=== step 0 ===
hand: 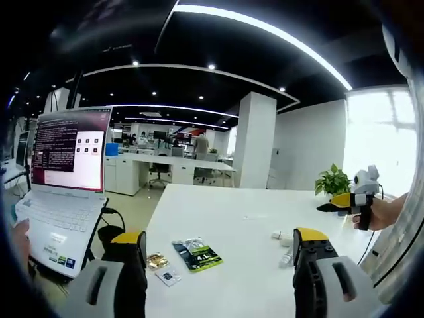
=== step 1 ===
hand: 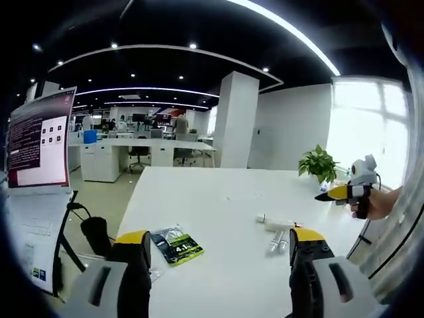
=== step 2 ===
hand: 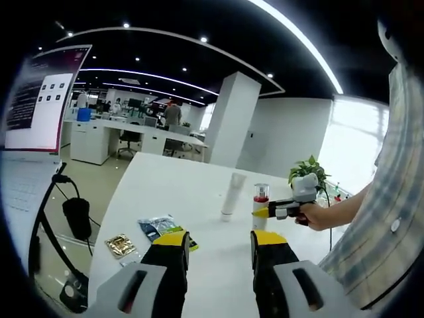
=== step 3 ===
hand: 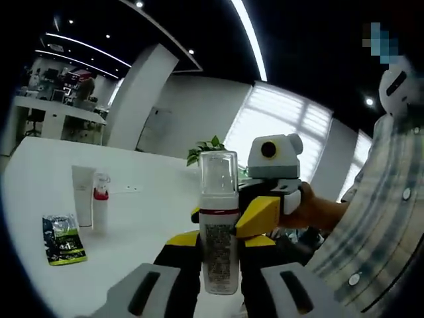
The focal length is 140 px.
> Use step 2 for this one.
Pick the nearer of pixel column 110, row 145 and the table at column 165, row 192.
table at column 165, row 192
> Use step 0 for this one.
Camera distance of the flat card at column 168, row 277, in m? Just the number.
0.267
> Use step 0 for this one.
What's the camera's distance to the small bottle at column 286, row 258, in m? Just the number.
0.352
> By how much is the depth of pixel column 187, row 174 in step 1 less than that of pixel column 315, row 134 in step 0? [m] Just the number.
1.509
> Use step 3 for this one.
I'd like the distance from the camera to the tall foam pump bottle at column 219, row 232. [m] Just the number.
0.090
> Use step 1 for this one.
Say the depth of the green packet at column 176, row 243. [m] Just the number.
0.363
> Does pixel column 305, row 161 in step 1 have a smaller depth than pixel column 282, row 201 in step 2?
No.
